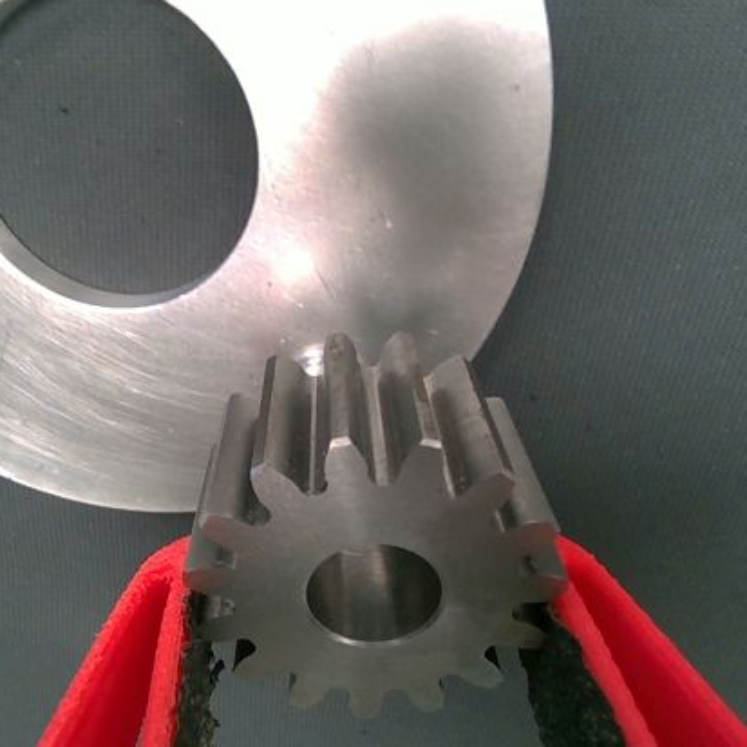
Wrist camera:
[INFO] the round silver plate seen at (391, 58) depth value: 9.8 cm
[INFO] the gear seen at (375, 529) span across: 3.8 cm
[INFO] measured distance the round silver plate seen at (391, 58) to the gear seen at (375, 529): 6.6 cm
